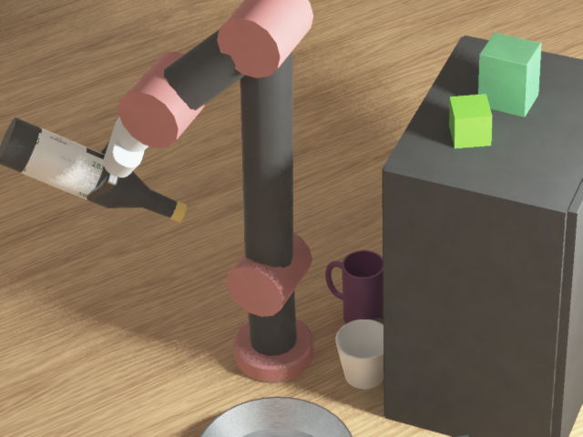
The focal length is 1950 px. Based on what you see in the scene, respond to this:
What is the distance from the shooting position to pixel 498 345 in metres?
2.784

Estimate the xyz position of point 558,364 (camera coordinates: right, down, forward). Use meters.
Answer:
(0.380, 0.208, 2.768)

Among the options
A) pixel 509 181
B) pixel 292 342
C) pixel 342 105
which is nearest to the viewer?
pixel 509 181

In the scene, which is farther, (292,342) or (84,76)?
(84,76)

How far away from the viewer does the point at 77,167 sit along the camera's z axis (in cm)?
297.9

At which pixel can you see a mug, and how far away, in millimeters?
(359, 285), 3063 millimeters

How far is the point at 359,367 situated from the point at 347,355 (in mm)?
28

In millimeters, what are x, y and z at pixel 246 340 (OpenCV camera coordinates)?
(-71, 193, 3069)

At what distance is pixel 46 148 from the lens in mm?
2966

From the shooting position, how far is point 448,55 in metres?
3.695

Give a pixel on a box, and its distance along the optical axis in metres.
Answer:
[509,73], 2.704 metres

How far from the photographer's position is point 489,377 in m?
2.832

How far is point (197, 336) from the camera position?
10.275 feet

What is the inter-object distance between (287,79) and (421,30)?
109.7cm

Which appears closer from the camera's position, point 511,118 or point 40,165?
point 511,118

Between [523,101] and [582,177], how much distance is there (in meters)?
0.155

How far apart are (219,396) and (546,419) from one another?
0.519 m

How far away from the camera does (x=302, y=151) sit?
348.6 cm

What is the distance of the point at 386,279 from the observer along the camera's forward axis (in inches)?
109.84
